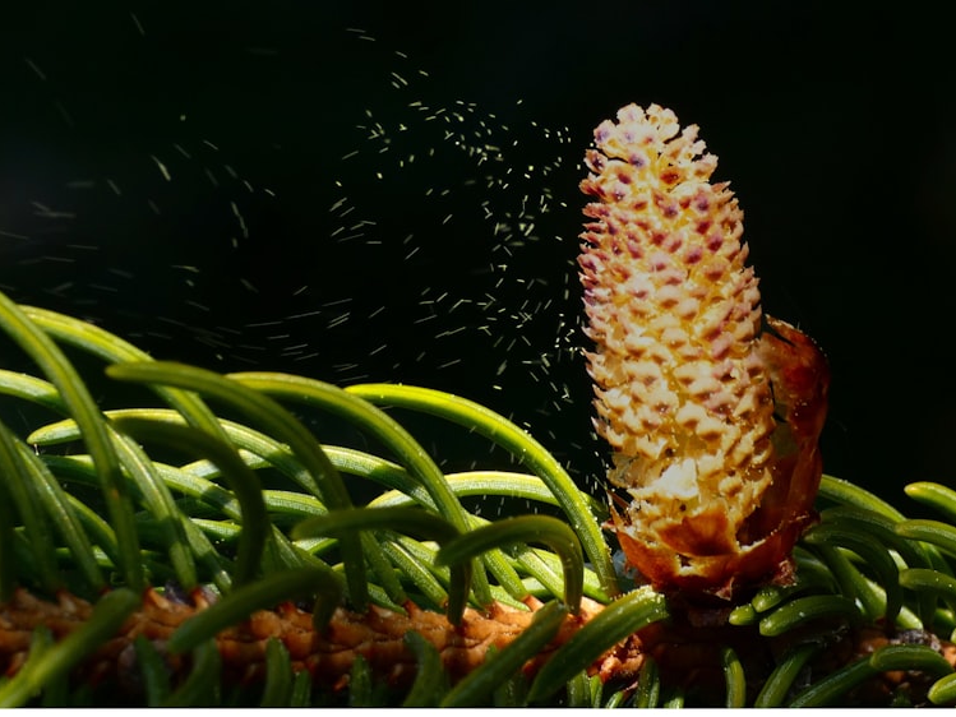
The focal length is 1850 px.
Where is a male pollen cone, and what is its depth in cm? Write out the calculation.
Pixel: (693, 369)
Edge pixels: (636, 105), (743, 587)
Size in the image = sqrt((743 - 636)^2 + (587 - 105)^2) = 494 px
Real size ≈ 2.3 cm
Distance from the camera = focal length * real size / size in the image = 1850 * 2.3 / 494 = 8.6 cm
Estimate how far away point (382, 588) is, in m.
0.085
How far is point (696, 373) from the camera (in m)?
0.085
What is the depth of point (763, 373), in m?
0.087
